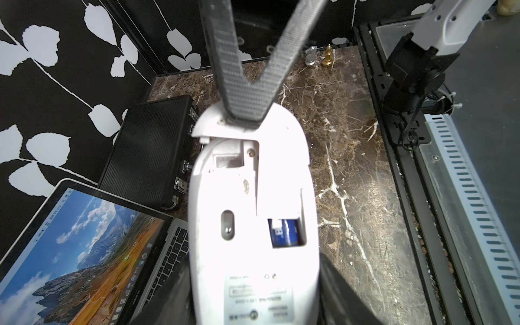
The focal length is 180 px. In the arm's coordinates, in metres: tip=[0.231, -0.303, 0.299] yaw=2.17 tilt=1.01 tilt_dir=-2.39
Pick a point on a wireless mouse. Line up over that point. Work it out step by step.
Wireless mouse: at (253, 197)
Going straight down, the gripper lands at: (255, 260)
Error right in the image ≈ 0.007 m
Error up in the image ≈ 0.022 m
Image right, in the arm's axes = (cos(yaw), sin(yaw)) = (cos(2.17), sin(2.17)) = (-0.564, 0.826)
Image up, in the arm's axes = (-sin(yaw), cos(yaw)) = (-0.826, -0.564)
Move = error right * image right + error up * image up = 0.007 * (-0.564, 0.826) + 0.022 * (-0.826, -0.564) = (-0.022, -0.007) m
Goal = tip + move = (0.231, -0.303) + (-0.022, -0.007) = (0.209, -0.310) m
Distance to move = sqrt((-0.022)^2 + (-0.007)^2) = 0.023 m
Lined up before the move (within 0.02 m)? 0.023 >= 0.02, so no
